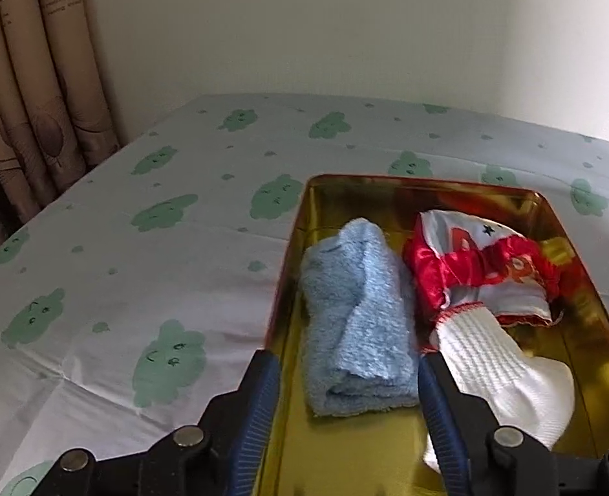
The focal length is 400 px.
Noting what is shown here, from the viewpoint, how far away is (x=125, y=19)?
57.0 centimetres

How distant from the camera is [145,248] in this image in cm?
31.0

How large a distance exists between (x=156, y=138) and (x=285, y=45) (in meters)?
0.219

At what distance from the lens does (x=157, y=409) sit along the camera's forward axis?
19.3 centimetres

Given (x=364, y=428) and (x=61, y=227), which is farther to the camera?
(x=61, y=227)

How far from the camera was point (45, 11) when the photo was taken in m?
0.506

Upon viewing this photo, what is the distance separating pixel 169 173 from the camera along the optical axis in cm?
40.7

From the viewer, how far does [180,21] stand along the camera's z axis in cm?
54.0

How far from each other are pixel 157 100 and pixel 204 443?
71.2cm

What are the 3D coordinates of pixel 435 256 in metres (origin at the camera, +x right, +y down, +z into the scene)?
(0.074, 0.005, 0.218)

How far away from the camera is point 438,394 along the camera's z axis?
8.9cm

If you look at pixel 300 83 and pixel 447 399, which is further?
pixel 300 83

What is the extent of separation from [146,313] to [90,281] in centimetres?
7.0

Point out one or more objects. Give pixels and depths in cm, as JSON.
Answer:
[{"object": "folded blue towel", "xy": [357, 317], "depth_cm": 19.3}, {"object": "white sock", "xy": [509, 377], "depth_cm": 15.9}]

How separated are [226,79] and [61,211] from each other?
0.339 m

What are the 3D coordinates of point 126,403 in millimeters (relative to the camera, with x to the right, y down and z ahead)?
(-102, 85, 195)

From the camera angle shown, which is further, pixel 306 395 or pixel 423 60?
pixel 423 60

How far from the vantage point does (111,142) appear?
0.730 m
